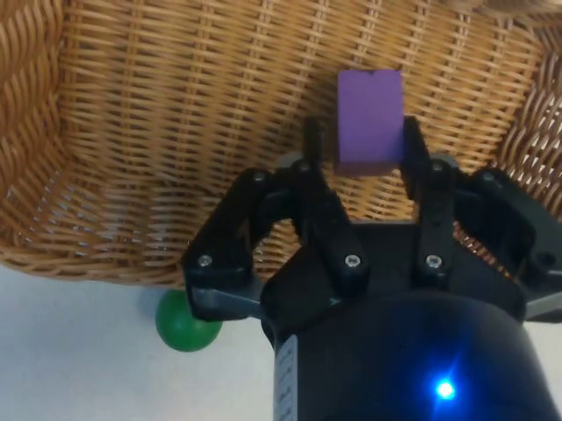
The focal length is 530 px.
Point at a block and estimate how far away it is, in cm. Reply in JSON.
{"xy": [371, 104], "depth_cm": 22.4}
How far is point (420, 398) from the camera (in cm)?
10.0
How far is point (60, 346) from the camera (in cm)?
36.3
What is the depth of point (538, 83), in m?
0.29
